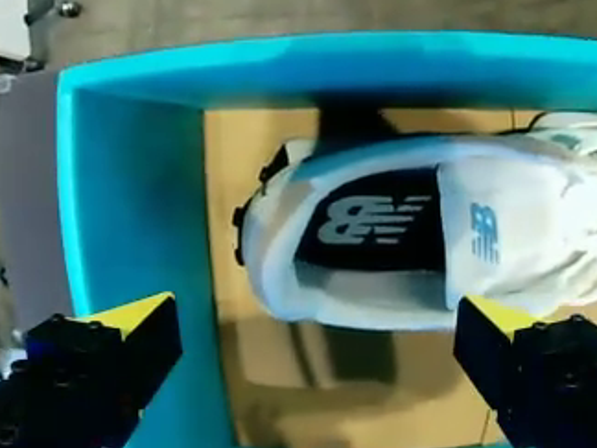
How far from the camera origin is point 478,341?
9.8cm

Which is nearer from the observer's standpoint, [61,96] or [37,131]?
[61,96]

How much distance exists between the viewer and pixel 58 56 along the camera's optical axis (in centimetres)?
107.5

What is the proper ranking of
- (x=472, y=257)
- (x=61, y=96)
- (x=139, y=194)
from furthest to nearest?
(x=139, y=194), (x=472, y=257), (x=61, y=96)

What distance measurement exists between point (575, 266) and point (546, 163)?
5.2 centimetres

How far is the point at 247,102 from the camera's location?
216 millimetres

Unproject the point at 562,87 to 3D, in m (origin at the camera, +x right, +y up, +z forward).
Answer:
(0.121, 0.057, 0.140)

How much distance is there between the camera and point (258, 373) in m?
0.29

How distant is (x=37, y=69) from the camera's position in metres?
1.07

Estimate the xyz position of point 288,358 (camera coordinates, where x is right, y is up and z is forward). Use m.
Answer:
(-0.008, -0.101, 0.280)

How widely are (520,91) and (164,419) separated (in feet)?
0.83

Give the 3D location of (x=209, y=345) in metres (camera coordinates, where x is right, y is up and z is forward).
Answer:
(-0.064, -0.089, 0.269)

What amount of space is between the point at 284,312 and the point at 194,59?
0.311 feet

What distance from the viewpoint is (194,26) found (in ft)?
3.26

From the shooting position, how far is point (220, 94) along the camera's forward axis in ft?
0.61

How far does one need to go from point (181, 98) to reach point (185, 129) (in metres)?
0.04

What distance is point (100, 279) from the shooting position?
5.86 inches

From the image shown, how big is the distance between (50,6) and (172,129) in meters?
1.22

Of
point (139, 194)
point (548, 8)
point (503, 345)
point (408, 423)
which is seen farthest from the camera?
point (548, 8)

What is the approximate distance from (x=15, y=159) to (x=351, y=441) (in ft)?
1.26

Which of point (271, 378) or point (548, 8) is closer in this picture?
point (271, 378)

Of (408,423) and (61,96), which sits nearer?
(61,96)

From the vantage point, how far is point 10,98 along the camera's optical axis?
0.28 metres
